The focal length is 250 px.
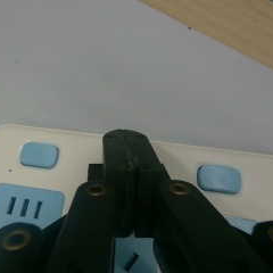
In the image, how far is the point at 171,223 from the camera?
65mm

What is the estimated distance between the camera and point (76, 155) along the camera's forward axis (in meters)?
0.117

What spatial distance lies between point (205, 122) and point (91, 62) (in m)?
0.090

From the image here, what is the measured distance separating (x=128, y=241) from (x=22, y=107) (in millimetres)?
117

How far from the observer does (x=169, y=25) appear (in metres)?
0.199

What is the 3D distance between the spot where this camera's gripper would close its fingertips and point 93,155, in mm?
14

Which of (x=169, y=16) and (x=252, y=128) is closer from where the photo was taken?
(x=252, y=128)

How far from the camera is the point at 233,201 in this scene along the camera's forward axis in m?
0.113

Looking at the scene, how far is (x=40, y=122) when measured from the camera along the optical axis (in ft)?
0.509

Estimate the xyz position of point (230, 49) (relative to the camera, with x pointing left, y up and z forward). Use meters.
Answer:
(-0.067, 0.063, 0.191)

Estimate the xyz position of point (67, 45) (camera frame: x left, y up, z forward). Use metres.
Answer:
(0.053, 0.070, 0.185)

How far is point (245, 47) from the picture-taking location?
7.58 inches

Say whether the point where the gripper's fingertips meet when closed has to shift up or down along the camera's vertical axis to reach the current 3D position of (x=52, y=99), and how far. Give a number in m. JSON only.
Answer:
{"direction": "up", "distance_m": 0.034}

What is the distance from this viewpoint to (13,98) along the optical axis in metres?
0.161

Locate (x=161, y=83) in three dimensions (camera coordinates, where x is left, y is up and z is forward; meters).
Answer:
(-0.016, 0.036, 0.174)

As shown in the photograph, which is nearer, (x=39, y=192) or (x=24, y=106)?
(x=39, y=192)

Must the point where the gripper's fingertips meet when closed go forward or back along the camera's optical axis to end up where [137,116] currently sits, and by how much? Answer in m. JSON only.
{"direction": "forward", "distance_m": 0.049}

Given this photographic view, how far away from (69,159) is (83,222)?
0.060 m

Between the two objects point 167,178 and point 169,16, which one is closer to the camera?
point 167,178

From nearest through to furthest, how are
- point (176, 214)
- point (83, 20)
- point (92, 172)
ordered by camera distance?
point (176, 214)
point (92, 172)
point (83, 20)

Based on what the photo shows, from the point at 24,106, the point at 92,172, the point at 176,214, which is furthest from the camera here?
the point at 24,106

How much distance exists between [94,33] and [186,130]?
0.105 meters

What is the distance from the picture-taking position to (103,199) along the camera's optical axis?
0.224 feet

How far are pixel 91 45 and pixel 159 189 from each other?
14.7cm

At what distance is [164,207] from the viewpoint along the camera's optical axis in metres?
0.069

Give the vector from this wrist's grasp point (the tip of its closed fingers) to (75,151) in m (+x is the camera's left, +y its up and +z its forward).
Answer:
(0.022, 0.001, 0.005)

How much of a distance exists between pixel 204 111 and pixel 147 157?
93 mm
